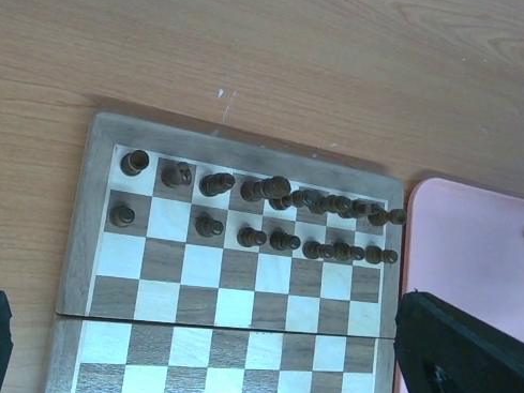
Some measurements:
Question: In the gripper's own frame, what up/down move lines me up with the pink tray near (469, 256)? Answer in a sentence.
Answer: In the tool frame, the vertical correction needed to align with the pink tray near (469, 256) is 0.196m down.

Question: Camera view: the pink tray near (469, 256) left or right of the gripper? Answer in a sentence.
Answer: In the photo, the pink tray near (469, 256) is found to the right of the gripper.

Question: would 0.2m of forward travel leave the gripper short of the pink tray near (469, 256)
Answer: Yes

